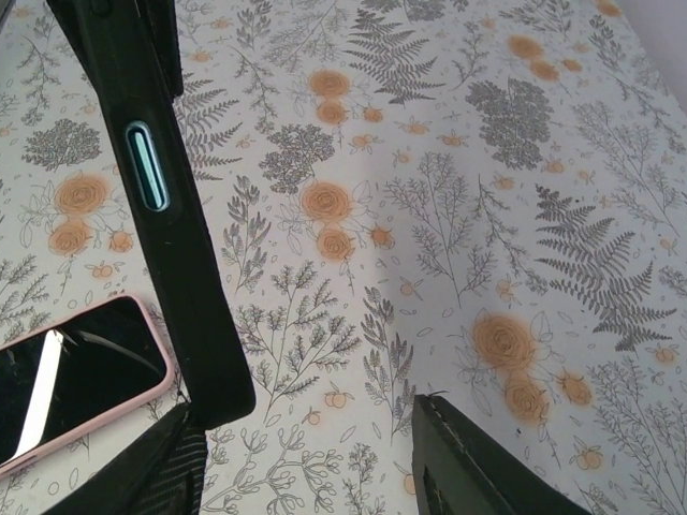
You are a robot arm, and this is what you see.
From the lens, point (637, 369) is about 34.7 centimetres away.
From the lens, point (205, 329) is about 8.8 centimetres away.
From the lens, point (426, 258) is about 36.9 centimetres away.
